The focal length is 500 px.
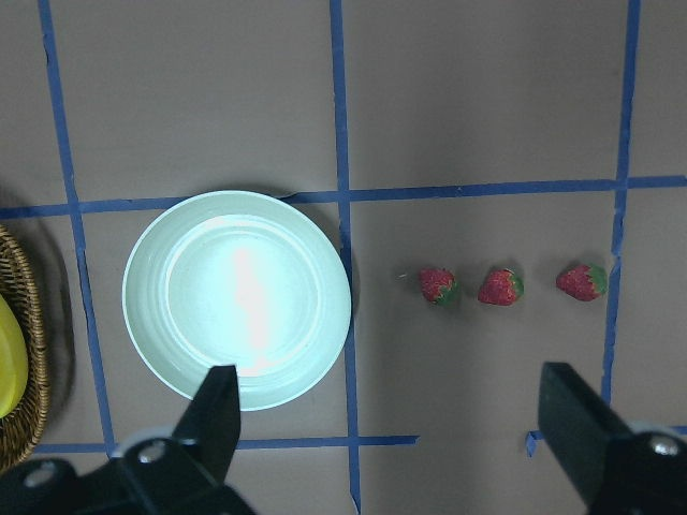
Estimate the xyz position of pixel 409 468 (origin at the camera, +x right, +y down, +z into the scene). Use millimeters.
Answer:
(56, 206, 487)

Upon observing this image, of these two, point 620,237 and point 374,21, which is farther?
point 620,237

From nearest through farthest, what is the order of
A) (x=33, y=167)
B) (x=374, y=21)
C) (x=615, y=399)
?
1. (x=374, y=21)
2. (x=33, y=167)
3. (x=615, y=399)

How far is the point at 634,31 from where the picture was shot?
0.403 meters

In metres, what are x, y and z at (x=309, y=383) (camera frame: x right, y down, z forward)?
(-0.037, 0.113, 0.444)

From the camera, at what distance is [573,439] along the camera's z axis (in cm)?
12.2

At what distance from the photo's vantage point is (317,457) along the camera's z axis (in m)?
0.487

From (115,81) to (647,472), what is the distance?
0.452m

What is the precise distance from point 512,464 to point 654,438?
1.392 ft

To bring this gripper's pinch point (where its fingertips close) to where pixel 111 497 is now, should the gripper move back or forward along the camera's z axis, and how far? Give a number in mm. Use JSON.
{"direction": "back", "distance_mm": 66}

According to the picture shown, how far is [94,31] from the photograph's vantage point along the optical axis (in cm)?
41.0

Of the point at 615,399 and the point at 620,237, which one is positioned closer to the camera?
the point at 620,237

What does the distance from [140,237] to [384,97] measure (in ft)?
0.807

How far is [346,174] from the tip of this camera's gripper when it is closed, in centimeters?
29.3

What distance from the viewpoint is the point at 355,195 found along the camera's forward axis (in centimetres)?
43.4

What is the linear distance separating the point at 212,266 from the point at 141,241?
61mm

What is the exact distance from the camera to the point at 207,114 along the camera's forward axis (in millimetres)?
422

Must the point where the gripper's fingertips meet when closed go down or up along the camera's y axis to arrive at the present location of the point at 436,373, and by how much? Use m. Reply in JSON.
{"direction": "down", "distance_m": 0.071}

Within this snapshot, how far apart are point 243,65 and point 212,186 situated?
0.340ft

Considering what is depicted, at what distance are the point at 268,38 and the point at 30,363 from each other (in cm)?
35.0

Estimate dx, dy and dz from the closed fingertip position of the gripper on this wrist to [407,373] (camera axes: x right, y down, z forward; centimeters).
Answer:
(4.0, 7.1, 30.8)

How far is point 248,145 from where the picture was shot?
0.427m

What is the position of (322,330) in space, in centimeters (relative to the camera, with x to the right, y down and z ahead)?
(-2.6, 6.7, 44.6)

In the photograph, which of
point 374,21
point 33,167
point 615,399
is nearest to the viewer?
point 374,21

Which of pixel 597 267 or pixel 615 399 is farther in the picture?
pixel 615 399

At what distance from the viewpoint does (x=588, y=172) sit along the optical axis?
0.427 meters

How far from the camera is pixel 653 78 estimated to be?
16.17 inches
